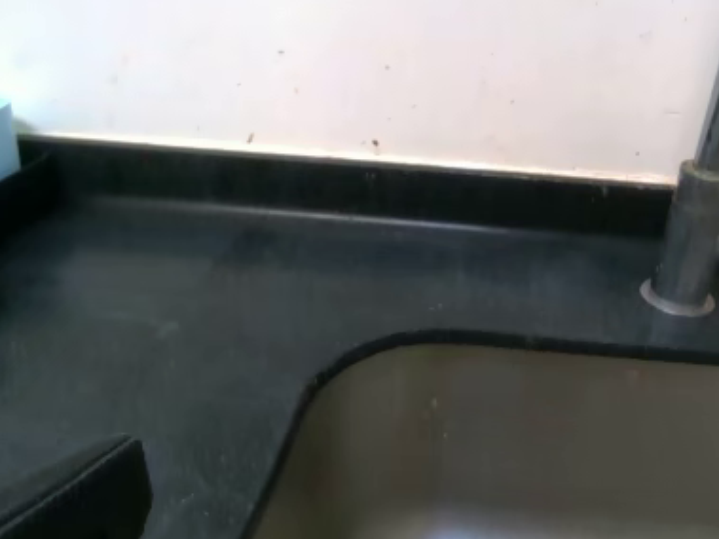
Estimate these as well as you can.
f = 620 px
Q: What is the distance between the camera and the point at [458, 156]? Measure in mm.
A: Roughly 484 mm from the viewpoint.
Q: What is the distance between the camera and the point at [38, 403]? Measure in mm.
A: Roughly 348 mm from the viewpoint.
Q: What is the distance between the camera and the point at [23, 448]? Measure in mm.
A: Roughly 321 mm from the viewpoint.
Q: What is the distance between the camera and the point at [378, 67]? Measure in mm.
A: Roughly 464 mm from the viewpoint.
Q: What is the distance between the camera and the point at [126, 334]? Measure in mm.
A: Roughly 396 mm from the viewpoint.
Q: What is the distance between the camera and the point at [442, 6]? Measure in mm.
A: Roughly 433 mm from the viewpoint.
